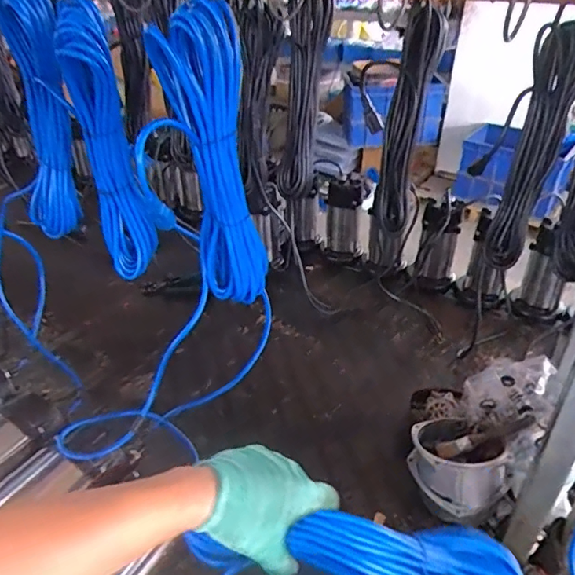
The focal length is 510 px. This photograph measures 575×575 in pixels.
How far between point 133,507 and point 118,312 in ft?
2.71

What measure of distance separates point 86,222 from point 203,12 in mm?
1197

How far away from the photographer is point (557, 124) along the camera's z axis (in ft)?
2.26

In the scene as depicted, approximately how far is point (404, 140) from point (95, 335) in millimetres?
772

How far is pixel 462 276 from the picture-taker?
3.997 ft

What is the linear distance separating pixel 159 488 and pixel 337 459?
48.9 cm

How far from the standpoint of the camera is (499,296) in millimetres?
1187

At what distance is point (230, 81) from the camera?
0.52 metres

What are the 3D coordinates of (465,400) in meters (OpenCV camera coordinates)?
(0.291, 0.184, 0.828)

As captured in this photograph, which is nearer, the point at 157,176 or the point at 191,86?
the point at 191,86

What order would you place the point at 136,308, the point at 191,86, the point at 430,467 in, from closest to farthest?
the point at 191,86, the point at 430,467, the point at 136,308

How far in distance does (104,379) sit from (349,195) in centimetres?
70.4

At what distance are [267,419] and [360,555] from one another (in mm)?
474

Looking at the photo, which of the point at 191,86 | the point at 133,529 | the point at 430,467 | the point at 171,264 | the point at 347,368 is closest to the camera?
the point at 133,529

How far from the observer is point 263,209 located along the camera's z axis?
1.21 m

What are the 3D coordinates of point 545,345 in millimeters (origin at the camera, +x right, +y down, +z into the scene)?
(540, 121, 1059)

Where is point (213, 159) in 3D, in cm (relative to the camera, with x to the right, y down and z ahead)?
(-8.5, -14.6, 57.9)

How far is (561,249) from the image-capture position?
713 mm

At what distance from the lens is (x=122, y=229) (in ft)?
2.48

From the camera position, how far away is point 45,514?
40.1 cm

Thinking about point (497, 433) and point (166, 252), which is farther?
point (166, 252)

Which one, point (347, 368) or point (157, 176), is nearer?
point (347, 368)

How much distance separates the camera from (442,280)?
123.5 centimetres
